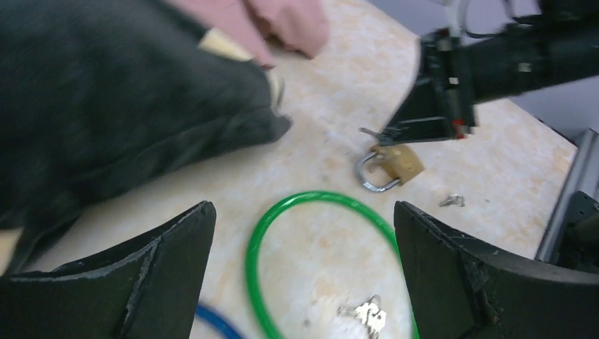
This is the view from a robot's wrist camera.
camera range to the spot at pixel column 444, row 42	26 centimetres
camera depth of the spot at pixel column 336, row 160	41 centimetres
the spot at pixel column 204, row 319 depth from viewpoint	27 centimetres
